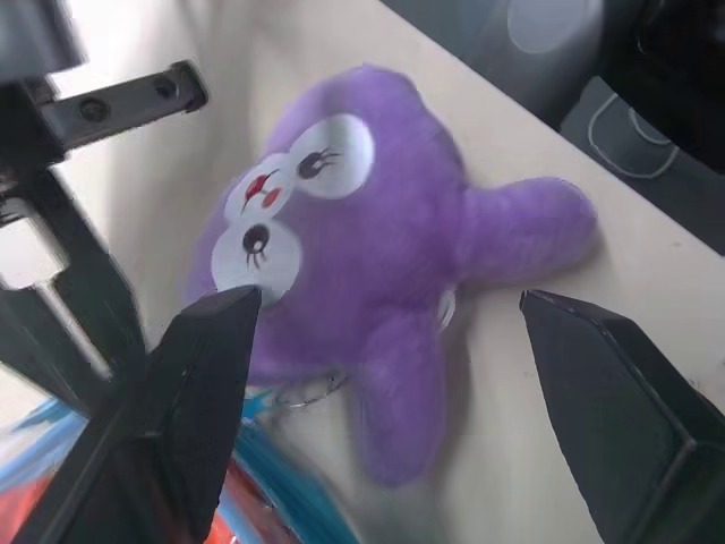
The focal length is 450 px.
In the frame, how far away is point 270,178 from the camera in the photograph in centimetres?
15.0

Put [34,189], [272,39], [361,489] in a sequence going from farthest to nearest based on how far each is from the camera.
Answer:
[272,39]
[361,489]
[34,189]

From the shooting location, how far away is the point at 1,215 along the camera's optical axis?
0.123 metres

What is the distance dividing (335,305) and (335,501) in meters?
0.083

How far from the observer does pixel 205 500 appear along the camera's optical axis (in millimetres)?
68

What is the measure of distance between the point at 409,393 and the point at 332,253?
4.8 centimetres

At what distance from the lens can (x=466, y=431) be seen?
0.522 ft

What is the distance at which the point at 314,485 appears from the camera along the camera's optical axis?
0.558 feet

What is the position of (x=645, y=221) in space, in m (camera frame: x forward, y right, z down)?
(0.164, 0.105, -0.019)

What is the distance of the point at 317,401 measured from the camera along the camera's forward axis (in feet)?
0.595

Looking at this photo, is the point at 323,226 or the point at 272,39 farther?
the point at 272,39

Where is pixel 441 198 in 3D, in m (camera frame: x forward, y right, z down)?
(0.138, 0.024, -0.023)

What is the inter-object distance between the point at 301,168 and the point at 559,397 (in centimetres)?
10.3

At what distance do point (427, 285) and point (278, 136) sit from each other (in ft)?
0.263

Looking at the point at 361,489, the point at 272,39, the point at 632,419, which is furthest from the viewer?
the point at 272,39

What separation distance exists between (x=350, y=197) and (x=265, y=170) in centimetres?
3.7

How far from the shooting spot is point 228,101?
0.868ft

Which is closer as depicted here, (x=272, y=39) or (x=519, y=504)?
(x=519, y=504)

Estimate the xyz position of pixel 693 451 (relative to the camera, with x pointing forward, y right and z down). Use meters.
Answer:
(0.057, 0.043, 0.023)

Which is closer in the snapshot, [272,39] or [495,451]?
[495,451]

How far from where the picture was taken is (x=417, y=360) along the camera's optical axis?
13.6 cm

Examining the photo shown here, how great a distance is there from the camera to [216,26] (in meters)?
0.294

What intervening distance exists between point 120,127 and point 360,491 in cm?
15.2
